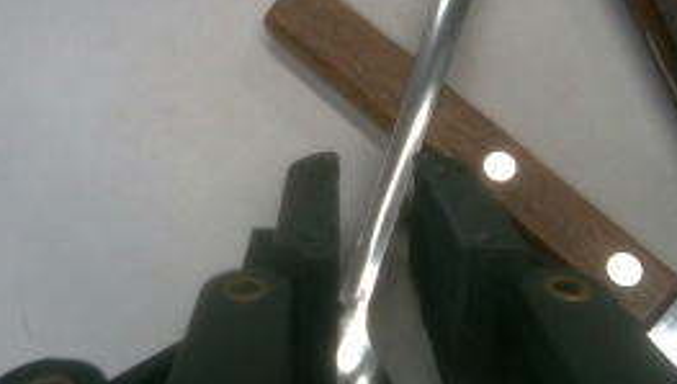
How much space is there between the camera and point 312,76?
0.13 m

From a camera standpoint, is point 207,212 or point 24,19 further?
point 24,19

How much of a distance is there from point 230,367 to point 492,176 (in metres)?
0.07

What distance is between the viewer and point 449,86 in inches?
4.40

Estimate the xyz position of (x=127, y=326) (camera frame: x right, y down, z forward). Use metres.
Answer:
(-0.043, 0.027, 0.114)

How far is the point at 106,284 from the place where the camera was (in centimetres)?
11.7

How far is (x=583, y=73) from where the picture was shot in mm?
120

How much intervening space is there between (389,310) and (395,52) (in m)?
0.05

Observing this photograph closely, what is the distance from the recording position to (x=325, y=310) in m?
0.07

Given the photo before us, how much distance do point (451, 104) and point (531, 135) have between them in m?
0.02

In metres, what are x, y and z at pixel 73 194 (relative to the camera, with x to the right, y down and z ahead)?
(-0.059, 0.001, 0.124)

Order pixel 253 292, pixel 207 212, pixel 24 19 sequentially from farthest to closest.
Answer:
1. pixel 24 19
2. pixel 207 212
3. pixel 253 292

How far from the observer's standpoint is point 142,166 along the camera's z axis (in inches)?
4.89

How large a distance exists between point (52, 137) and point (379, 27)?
3.18 inches

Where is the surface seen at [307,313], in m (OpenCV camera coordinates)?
(-0.004, 0.015, 0.072)

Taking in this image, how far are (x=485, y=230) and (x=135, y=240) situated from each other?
78 millimetres

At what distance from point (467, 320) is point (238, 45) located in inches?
3.46

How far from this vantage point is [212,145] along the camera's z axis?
124mm

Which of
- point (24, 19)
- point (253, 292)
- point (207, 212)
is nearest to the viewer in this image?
point (253, 292)

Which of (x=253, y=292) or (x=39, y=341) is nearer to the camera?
(x=253, y=292)

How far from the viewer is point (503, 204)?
0.10 metres

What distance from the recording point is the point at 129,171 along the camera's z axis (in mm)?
124

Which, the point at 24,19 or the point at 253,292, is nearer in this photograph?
the point at 253,292
